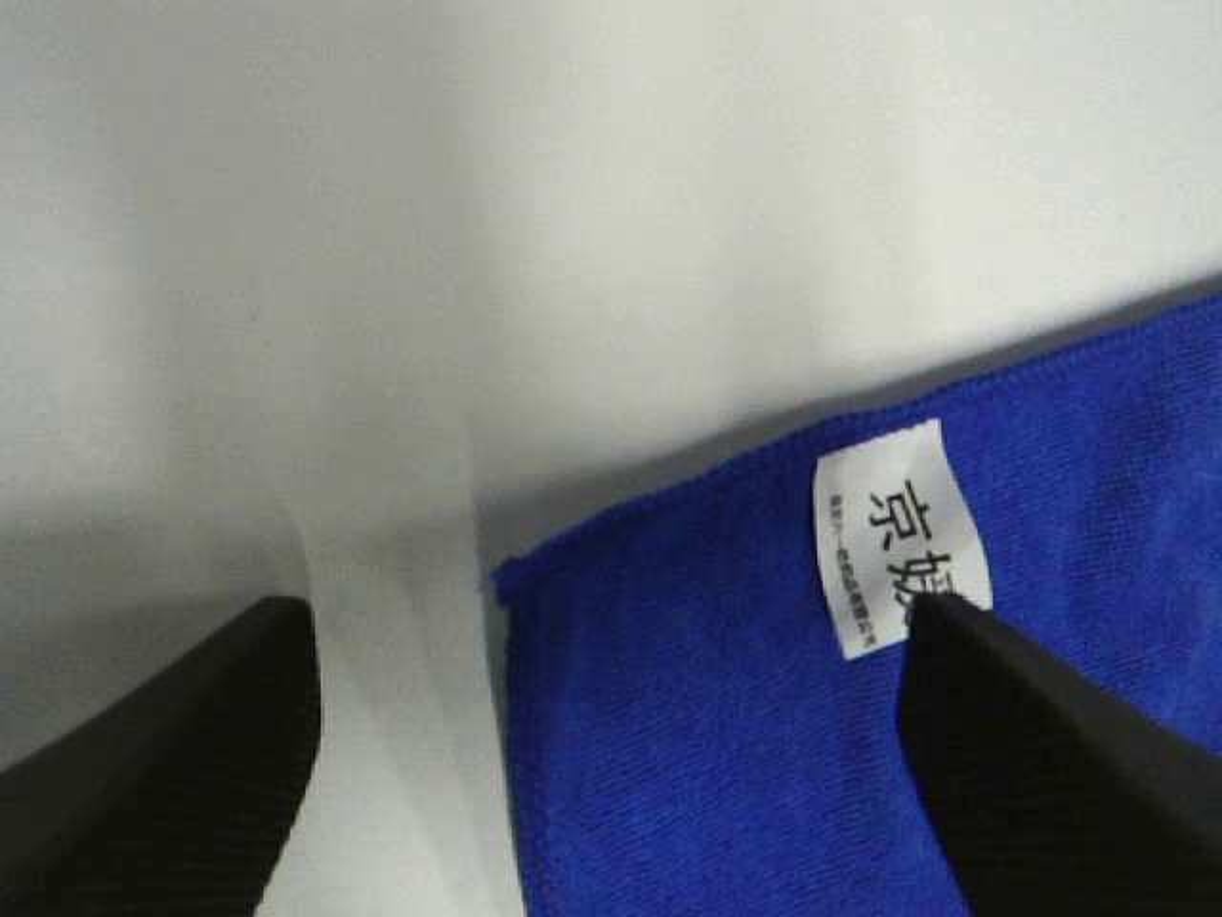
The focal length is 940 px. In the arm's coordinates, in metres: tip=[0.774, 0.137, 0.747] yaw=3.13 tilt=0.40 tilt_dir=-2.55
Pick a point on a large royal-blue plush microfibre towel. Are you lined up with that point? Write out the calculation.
Large royal-blue plush microfibre towel: pixel (707, 765)
Spot straight below the gripper: (561, 615)
Gap right in the image ≈ 0.025 m
Gap up in the image ≈ -0.028 m
Image right, in the arm's axes = (cos(yaw), sin(yaw)) = (cos(3.13), sin(3.13)) = (-1.000, 0.012)
Image up, in the arm's axes = (-sin(yaw), cos(yaw)) = (-0.012, -1.000)
Move = gap right × image right + gap up × image up = 0.025 × (-1.000, 0.012) + (-0.028) × (-0.012, -1.000) = (-0.025, 0.028) m
New position = tip + move = (0.774, 0.137) + (-0.025, 0.028) = (0.749, 0.165) m
Distance to move = √((-0.025)² + 0.028²) = 0.038 m
Lined up (within 0.02 m)? 0.038 ≥ 0.02, so no
